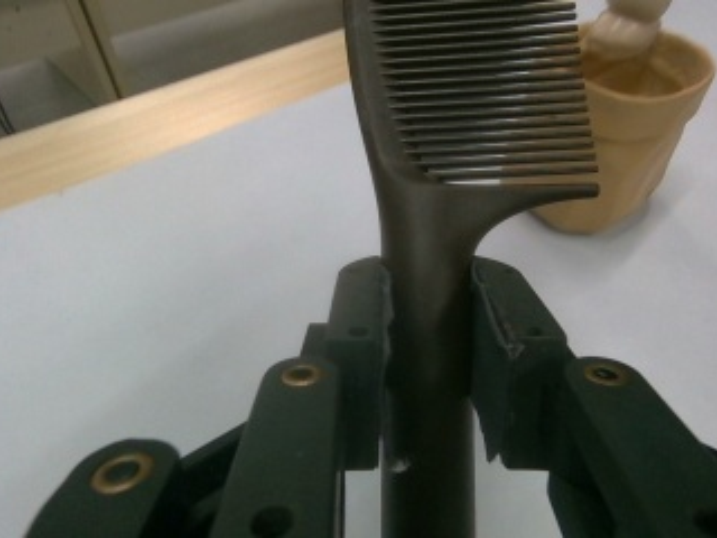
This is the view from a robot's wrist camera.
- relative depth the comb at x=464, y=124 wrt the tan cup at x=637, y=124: -0.098 metres.
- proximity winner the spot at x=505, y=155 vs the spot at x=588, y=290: The spot at x=505, y=155.
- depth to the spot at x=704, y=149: 0.291 metres.
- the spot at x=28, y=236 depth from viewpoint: 0.230 metres.
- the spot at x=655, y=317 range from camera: 0.209 metres.
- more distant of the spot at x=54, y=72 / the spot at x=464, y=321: The spot at x=54, y=72.
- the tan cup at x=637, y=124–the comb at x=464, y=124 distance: 0.137 metres.
